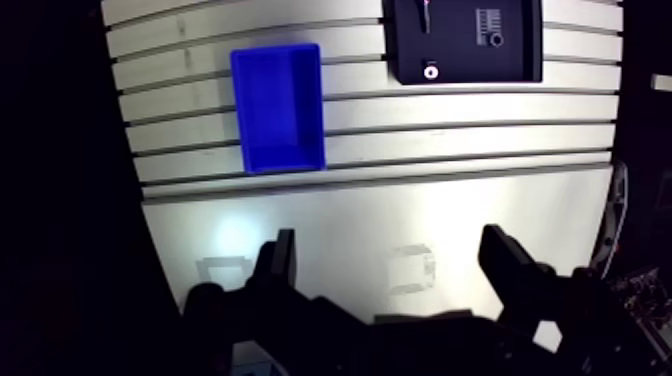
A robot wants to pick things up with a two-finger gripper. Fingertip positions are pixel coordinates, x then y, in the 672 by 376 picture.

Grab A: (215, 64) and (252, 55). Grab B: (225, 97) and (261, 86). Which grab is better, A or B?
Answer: B

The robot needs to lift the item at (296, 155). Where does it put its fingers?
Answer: [[234, 120], [258, 115]]

